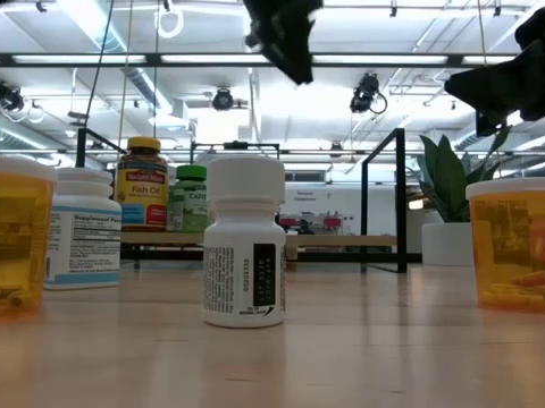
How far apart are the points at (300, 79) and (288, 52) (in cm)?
7.0
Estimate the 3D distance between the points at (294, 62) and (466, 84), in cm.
20.9
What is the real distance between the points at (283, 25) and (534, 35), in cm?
26.7
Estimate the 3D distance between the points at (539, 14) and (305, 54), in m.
0.251
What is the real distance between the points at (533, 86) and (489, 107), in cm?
4.9
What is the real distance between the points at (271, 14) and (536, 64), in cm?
27.3
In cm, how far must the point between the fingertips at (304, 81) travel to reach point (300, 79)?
1.7
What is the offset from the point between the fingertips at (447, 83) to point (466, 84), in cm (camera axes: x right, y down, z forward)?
1.1, 0.6, -1.4
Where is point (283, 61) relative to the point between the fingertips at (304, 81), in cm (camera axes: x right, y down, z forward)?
-3.0, -2.9, 0.5
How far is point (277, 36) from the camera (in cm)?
52.8
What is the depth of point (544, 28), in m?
0.378
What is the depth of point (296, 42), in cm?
48.0
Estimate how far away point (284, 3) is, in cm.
40.7
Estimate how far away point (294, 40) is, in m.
0.479
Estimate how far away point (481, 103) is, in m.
0.396
